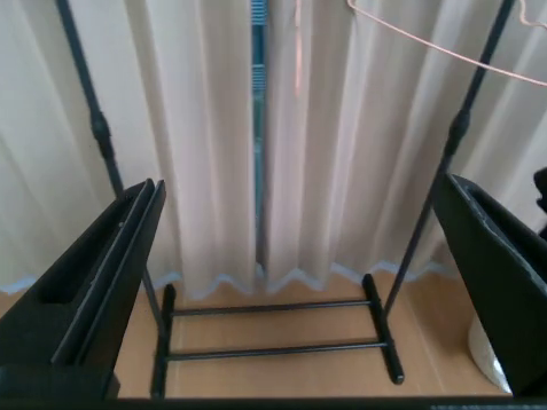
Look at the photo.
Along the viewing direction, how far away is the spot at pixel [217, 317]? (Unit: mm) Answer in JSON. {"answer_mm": 1361}
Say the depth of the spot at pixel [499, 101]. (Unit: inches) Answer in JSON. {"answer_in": 38.3}
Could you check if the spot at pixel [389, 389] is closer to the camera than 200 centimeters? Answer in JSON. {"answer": true}
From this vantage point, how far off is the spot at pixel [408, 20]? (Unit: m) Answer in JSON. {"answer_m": 0.843}
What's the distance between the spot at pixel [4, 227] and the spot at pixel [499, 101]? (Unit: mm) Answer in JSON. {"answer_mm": 1511}
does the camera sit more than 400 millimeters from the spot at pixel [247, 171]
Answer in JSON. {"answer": true}
